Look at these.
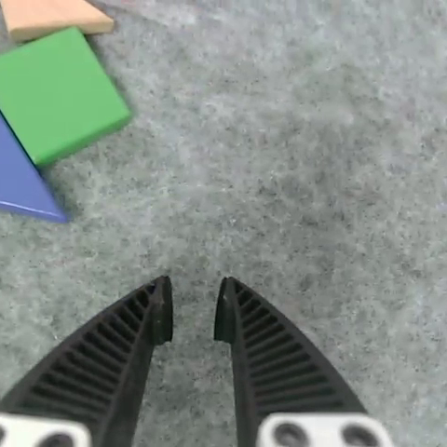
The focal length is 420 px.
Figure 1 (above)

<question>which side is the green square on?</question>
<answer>left</answer>
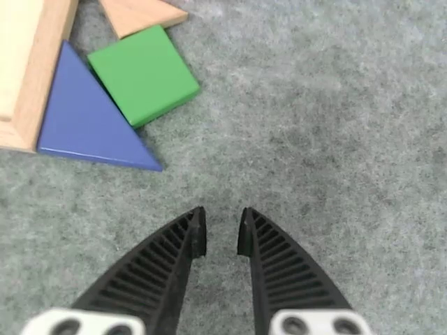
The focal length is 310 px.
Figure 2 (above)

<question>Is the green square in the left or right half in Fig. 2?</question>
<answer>left</answer>
